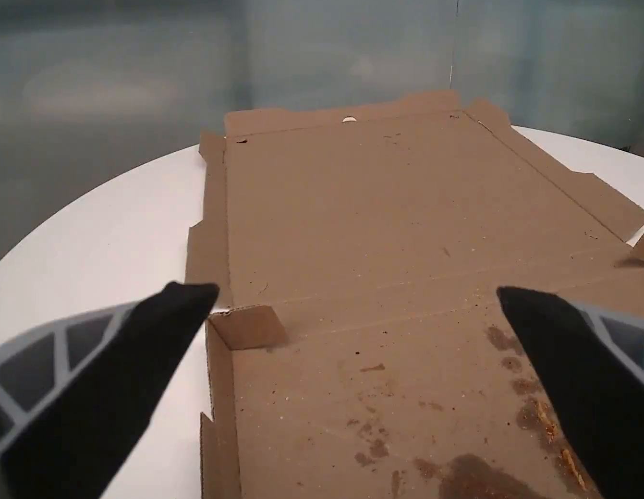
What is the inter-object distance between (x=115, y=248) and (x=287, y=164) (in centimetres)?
25.0

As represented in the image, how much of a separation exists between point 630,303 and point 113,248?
49.3 centimetres

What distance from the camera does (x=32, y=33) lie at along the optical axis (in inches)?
25.23

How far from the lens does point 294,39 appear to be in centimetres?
81.0

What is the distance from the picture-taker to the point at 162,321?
9.7cm

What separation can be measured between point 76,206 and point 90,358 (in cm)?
53.9

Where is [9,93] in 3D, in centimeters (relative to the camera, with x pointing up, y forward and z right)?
(22.9, 67.3, -48.8)

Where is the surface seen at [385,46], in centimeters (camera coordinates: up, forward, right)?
(40.2, 88.0, 12.6)

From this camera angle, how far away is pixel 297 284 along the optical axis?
0.426 m

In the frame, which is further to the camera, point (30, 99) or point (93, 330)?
point (30, 99)

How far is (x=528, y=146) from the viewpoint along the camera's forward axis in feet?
2.060

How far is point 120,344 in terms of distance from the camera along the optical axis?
0.087 m

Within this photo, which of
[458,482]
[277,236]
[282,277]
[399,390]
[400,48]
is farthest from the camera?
[400,48]

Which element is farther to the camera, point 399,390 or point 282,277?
point 282,277

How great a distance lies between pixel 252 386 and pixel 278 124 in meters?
0.502

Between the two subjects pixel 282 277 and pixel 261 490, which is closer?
pixel 261 490

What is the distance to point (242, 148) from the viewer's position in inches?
26.92

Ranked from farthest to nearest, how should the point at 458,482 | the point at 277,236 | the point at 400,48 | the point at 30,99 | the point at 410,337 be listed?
the point at 400,48 → the point at 30,99 → the point at 277,236 → the point at 410,337 → the point at 458,482

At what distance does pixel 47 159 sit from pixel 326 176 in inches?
19.22

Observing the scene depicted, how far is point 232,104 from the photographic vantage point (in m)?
0.835

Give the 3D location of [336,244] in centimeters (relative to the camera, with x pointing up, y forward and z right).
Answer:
(0.3, 47.4, 1.4)

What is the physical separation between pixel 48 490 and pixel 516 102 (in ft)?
3.991

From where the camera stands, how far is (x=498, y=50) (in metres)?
0.987
